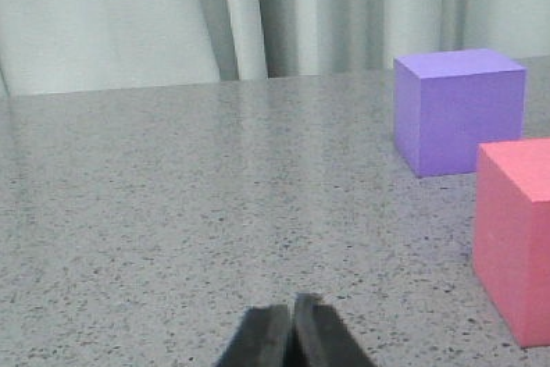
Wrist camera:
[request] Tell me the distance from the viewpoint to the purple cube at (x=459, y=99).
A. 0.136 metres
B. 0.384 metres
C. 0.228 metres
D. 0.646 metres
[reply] B
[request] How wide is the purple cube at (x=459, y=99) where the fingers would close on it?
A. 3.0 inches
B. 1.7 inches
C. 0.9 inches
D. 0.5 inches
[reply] A
